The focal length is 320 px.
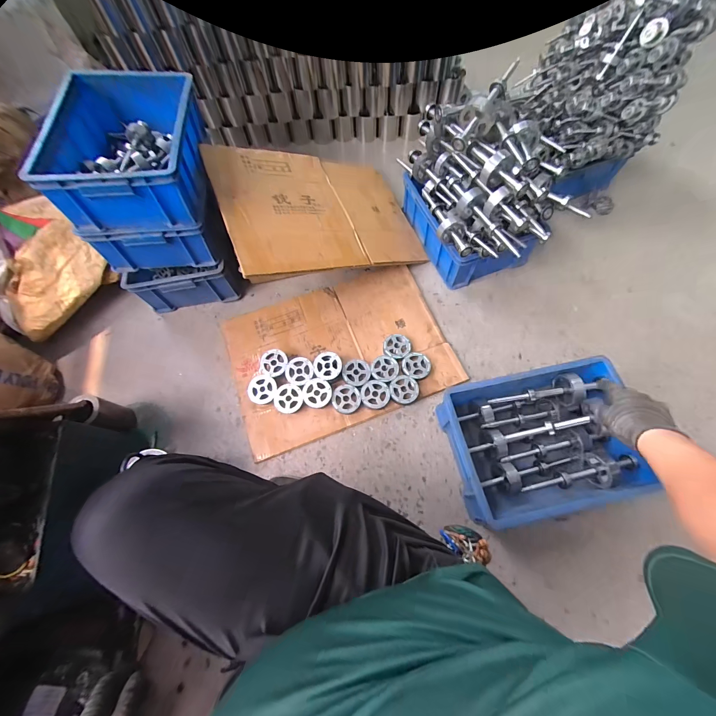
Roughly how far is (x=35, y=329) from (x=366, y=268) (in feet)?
3.30

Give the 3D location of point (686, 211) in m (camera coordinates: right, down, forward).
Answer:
(1.089, -0.485, 1.053)

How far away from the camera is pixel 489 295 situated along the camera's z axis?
1.01 meters

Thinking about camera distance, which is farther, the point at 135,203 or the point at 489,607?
the point at 135,203

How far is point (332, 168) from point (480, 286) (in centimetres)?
68.3

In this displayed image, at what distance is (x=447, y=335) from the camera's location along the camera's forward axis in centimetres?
95.9

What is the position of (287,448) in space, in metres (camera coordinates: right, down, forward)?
(-0.189, 0.241, 0.842)

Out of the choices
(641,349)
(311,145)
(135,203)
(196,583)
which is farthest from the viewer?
(311,145)

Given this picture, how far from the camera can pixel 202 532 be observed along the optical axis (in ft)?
1.22

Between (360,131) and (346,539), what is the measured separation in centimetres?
153.3

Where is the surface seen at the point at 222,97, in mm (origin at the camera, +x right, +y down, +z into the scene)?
(-534, -1026, 1238)

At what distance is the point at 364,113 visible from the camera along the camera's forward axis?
1.29 meters

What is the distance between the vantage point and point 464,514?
764 millimetres

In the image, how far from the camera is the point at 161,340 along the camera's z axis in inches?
39.46

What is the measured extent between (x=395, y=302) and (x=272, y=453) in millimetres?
577

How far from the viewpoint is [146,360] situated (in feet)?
3.30

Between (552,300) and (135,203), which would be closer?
(135,203)

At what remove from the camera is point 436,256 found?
41.07 inches

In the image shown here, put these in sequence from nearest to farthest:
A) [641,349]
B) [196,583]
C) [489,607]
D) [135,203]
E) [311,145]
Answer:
[489,607] < [196,583] < [135,203] < [641,349] < [311,145]

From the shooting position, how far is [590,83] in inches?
35.89

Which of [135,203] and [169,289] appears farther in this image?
[169,289]

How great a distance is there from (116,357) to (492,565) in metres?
1.19

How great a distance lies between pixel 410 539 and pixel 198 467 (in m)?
0.30
